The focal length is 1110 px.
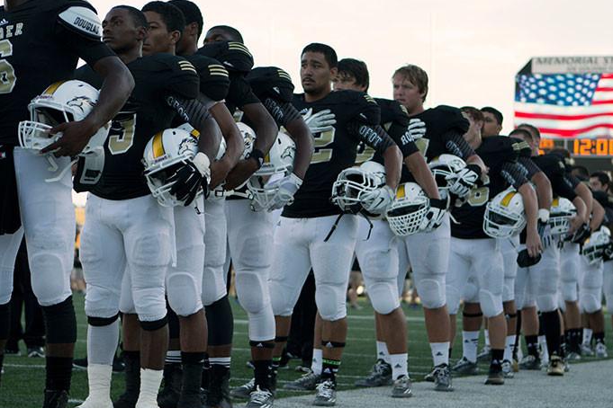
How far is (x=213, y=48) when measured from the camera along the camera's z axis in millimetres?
5967

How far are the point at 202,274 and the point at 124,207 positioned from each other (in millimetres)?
780

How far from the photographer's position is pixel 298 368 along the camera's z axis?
924cm

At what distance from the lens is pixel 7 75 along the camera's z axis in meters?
4.62

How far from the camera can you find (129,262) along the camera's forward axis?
514cm

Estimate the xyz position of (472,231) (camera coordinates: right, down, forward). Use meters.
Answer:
(1.31, 0.22, 8.75)

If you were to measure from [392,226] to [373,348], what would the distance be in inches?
184

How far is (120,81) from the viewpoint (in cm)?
453

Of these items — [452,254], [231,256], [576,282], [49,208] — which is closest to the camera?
[49,208]

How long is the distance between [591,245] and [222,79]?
785cm

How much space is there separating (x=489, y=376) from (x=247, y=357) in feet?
8.28

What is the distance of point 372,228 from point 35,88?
3.27 metres

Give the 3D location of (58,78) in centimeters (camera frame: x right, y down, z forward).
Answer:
(-105, -53, 469)

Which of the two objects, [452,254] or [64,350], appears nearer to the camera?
[64,350]

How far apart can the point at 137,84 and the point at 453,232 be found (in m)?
4.23

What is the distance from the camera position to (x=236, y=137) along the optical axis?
549cm

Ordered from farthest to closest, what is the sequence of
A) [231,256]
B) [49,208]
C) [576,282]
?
[576,282]
[231,256]
[49,208]

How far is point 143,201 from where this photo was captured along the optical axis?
5100 mm

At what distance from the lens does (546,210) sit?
946cm

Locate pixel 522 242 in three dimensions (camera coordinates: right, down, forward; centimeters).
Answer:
(202, 36, 1037)

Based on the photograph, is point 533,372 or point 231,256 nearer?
point 231,256

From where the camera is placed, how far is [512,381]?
863 centimetres

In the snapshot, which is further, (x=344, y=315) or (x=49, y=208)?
(x=344, y=315)
